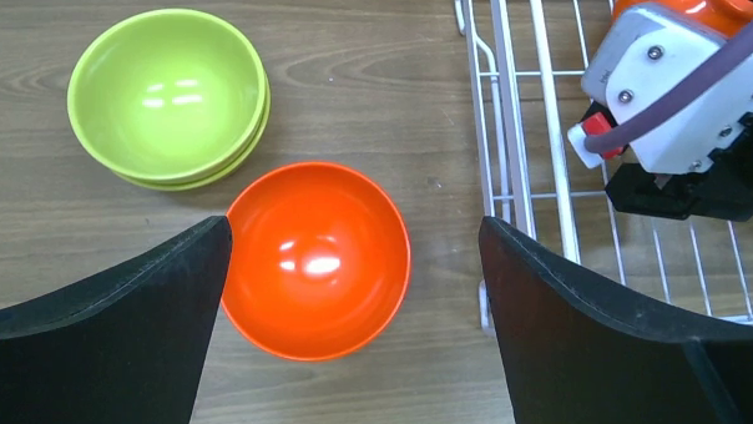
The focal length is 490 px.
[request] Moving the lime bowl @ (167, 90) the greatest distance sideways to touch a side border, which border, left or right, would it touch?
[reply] right
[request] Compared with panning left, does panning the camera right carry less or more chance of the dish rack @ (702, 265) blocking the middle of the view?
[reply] more
